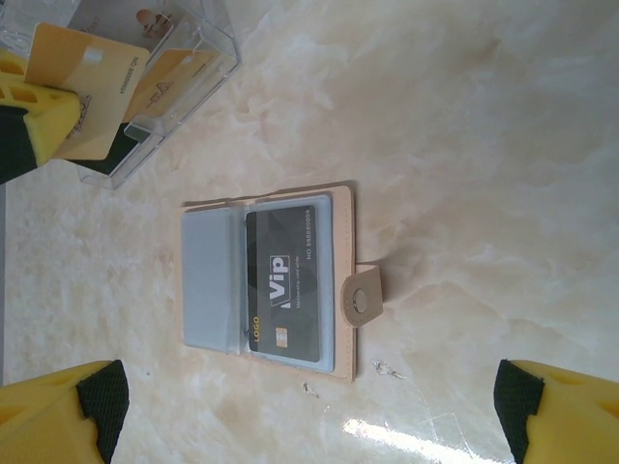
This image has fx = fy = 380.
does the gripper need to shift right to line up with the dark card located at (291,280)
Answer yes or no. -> no
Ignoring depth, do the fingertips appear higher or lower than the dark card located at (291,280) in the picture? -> The fingertips are lower in the picture.
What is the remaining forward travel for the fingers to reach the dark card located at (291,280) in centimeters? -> Close to 11.6 cm.
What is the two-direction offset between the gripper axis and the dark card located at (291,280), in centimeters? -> Go 1.0 cm left and 4.5 cm down.
